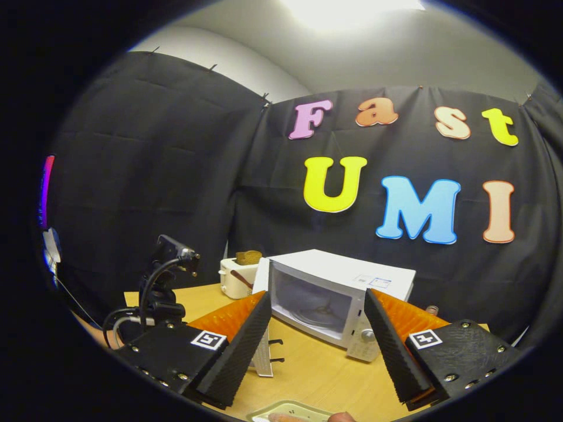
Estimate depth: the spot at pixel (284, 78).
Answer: ~217.1 centimeters.
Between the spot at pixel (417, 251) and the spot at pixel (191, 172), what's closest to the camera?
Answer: The spot at pixel (417, 251).
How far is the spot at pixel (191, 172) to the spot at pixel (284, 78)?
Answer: ~224.9 centimeters.
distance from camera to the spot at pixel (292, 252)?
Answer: ~99.5 centimeters.
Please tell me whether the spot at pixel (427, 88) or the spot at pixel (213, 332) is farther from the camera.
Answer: The spot at pixel (427, 88).
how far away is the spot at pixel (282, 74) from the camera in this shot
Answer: ~213.5 centimeters.
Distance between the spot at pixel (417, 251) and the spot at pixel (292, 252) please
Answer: ~63.0 centimeters.
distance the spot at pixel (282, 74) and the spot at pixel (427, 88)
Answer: ~230.9 centimeters.
